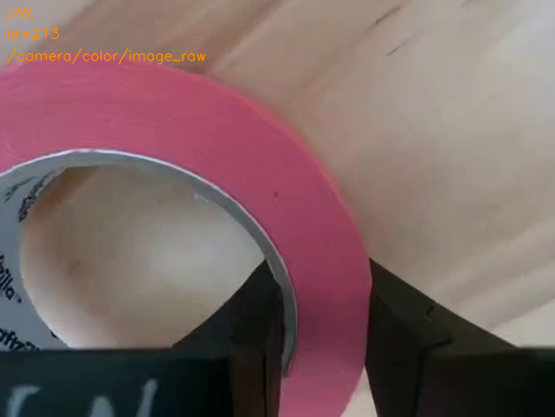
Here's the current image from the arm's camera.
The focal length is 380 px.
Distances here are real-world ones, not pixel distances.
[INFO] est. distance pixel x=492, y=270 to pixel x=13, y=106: 12.8 centimetres
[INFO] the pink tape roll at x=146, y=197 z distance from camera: 11.3 centimetres
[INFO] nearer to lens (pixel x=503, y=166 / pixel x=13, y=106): pixel x=13, y=106
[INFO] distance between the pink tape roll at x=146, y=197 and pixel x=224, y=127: 4.9 centimetres
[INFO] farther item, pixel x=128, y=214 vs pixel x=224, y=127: pixel x=128, y=214
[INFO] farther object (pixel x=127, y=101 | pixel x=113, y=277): pixel x=113, y=277
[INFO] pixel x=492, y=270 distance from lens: 10.8 centimetres
